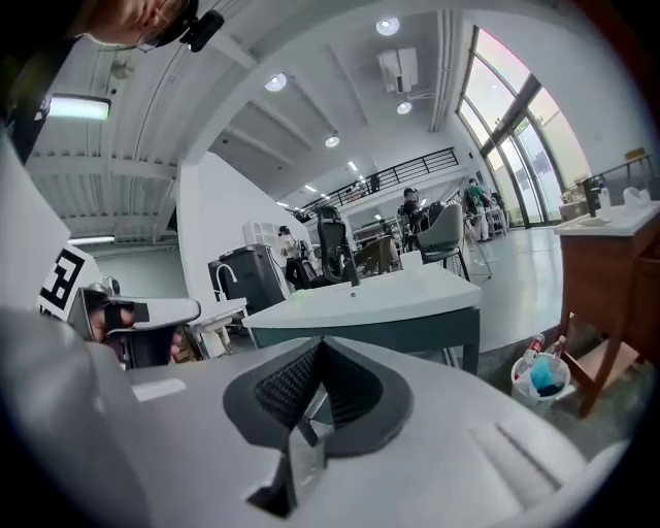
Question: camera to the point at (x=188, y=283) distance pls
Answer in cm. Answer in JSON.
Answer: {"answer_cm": 138.4}

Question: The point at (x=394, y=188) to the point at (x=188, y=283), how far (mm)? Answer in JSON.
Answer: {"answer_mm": 6203}

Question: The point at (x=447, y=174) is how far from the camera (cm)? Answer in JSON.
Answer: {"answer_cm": 424.8}

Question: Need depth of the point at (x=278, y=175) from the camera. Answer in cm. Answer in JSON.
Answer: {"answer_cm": 686.2}

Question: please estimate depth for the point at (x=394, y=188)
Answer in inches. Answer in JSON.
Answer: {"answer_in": 202.2}

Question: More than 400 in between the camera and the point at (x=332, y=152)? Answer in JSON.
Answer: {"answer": false}

